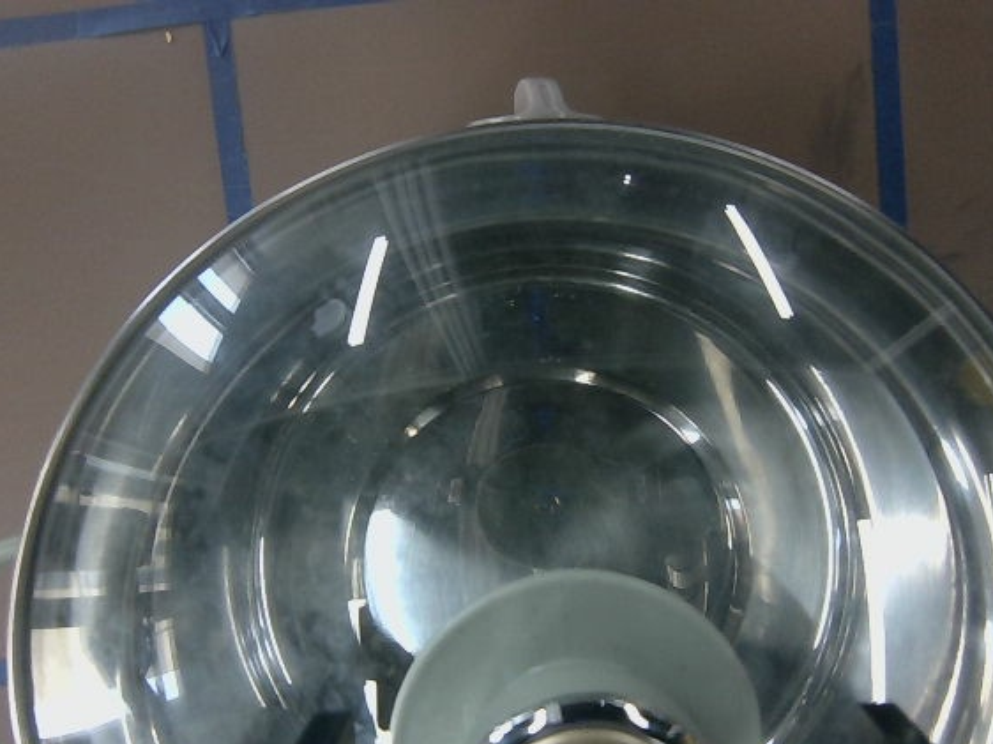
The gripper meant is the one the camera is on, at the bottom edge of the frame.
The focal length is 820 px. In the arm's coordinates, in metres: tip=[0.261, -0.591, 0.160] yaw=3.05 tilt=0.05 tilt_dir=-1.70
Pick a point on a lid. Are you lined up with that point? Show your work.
Lid: pixel (423, 354)
Where the gripper would land: (597, 725)
Offset right in the image ~ -0.044 m
Offset up in the image ~ 0.076 m
Image right, in the arm's axes = (cos(yaw), sin(yaw)) = (cos(3.05), sin(3.05)) = (-0.996, 0.091)
Image up, in the arm's axes = (-sin(yaw), cos(yaw)) = (-0.091, -0.996)
Move = offset right * image right + offset up * image up = -0.044 * (-0.996, 0.091) + 0.076 * (-0.091, -0.996) = (0.037, -0.080) m
New position = tip + move = (0.261, -0.591) + (0.037, -0.080) = (0.298, -0.671) m
Distance to move = sqrt(0.037**2 + (-0.080)**2) = 0.088 m
Lined up (within 0.02 m)? 0.088 >= 0.02, so no
